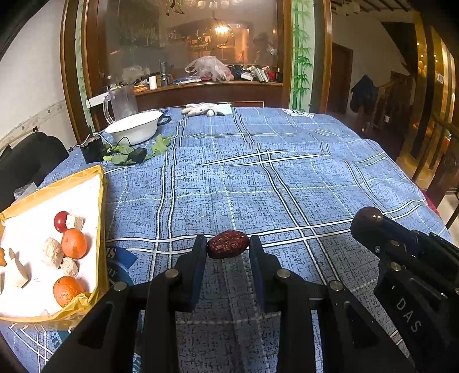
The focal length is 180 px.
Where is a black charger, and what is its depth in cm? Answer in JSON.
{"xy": [92, 149], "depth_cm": 29.3}
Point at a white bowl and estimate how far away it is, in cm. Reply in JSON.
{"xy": [135, 126], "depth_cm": 32.4}
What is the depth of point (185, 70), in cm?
84.4
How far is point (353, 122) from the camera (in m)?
2.73
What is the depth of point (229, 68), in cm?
81.1
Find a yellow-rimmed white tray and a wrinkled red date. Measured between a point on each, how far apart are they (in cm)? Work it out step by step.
Yellow-rimmed white tray: at (99, 207), depth: about 15.5 cm
Wrinkled red date: at (228, 244), depth: about 11.4 cm
Gap across the image: about 14.1 cm
Depth gap = 15.5 - 11.4 = 4.1 cm
Distance = sqrt(gap across the image^2 + depth gap^2) = sqrt(14.1^2 + 4.1^2) = 14.7 cm
